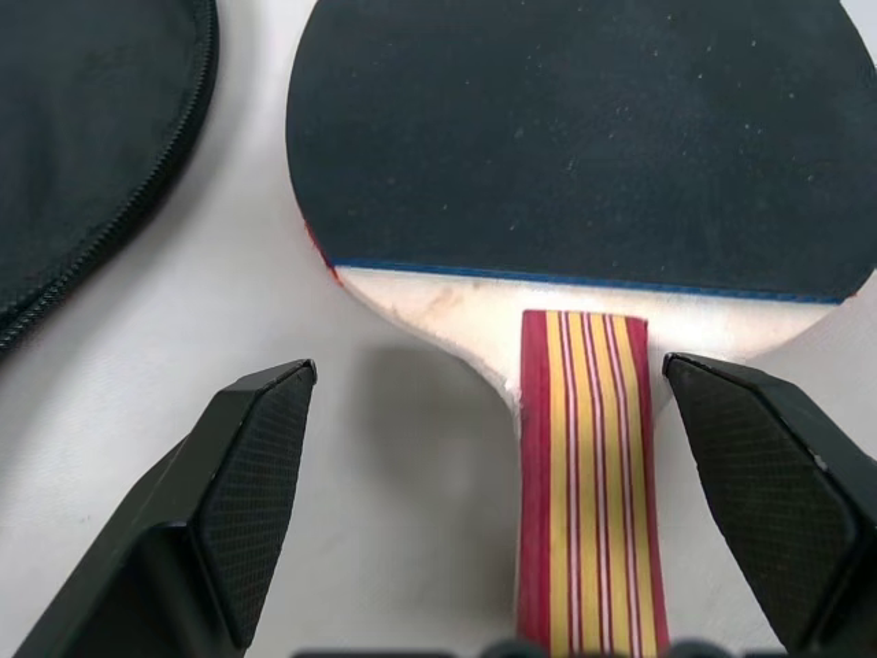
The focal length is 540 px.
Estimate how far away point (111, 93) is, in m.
0.153
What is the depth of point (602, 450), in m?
0.095
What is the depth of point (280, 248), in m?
0.138
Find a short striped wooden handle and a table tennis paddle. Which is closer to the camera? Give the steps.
Short striped wooden handle: at (589, 562), depth ≈ 8.7 cm
Table tennis paddle: at (613, 165), depth ≈ 12.9 cm
Depths: 8.7 < 12.9
Closer: short striped wooden handle
